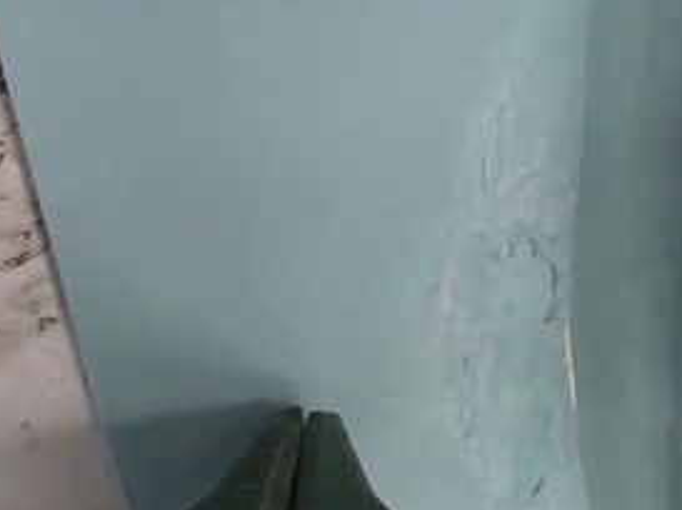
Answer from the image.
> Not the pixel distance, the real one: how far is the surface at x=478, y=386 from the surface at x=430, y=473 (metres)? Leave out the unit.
0.018
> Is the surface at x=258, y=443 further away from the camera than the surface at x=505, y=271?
nope
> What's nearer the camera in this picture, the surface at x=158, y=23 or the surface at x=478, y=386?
surface at x=158, y=23
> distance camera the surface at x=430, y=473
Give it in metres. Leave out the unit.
0.171
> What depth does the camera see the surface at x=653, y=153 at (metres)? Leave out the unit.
0.176
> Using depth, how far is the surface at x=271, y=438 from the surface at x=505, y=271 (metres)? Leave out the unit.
0.057
